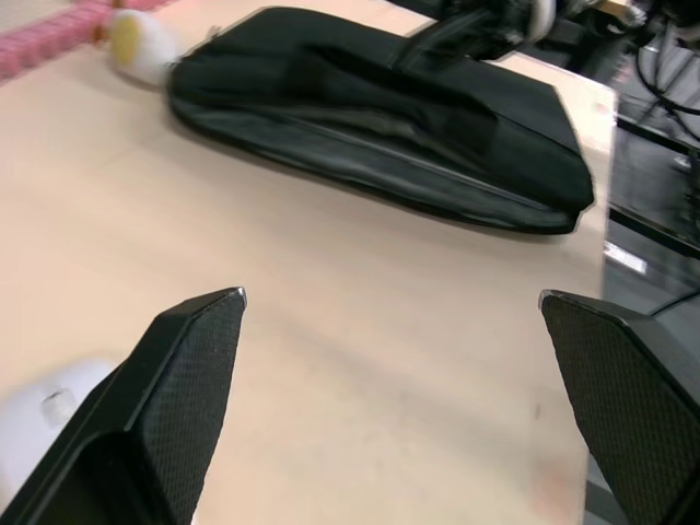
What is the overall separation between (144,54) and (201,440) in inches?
15.42

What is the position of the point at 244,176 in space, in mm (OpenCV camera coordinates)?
(-83, -69, 337)

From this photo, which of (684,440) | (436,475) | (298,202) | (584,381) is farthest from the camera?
(298,202)

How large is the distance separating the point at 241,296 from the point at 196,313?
0.89 inches

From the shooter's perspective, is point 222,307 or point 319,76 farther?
point 319,76

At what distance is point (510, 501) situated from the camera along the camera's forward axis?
20.1cm

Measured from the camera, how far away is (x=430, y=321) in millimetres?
268

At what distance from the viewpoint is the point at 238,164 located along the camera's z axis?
1.134 ft

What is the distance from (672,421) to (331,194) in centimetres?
29.6

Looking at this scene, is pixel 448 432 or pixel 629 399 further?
pixel 448 432

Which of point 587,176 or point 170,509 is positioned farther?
point 587,176

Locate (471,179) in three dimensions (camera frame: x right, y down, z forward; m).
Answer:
(0.095, -0.067, 0.340)

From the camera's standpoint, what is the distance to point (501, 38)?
1.102 ft

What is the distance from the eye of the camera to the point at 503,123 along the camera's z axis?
1.220 ft

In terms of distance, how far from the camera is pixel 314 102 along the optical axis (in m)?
0.346

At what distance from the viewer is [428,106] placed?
357 millimetres

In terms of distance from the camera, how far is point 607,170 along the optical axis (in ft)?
1.442

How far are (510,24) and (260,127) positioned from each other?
8.15 inches

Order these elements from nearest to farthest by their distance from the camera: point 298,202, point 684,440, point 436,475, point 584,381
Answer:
point 684,440, point 584,381, point 436,475, point 298,202

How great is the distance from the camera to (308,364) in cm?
23.5

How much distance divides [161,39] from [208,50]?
0.040 m

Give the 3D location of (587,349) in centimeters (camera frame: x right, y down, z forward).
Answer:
(4.6, 1.6, 8.3)

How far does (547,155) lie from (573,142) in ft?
0.186
